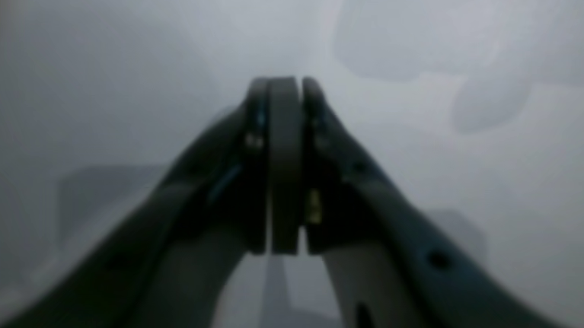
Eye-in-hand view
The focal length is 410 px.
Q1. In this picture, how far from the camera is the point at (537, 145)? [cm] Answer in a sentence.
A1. The camera sees the point at (537, 145) at a depth of 13.4 centimetres.

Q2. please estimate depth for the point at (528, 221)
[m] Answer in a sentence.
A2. The camera is separated from the point at (528, 221) by 0.138 metres.

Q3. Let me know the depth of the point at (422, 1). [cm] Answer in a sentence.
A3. From the viewpoint of this photo, the point at (422, 1) is 13.3 centimetres away.

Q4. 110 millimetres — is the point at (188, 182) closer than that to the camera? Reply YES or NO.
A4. YES

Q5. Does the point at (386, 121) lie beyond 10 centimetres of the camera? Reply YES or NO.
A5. YES

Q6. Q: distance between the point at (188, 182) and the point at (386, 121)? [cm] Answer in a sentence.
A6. The point at (386, 121) lies at a distance from the point at (188, 182) of about 8.1 centimetres.

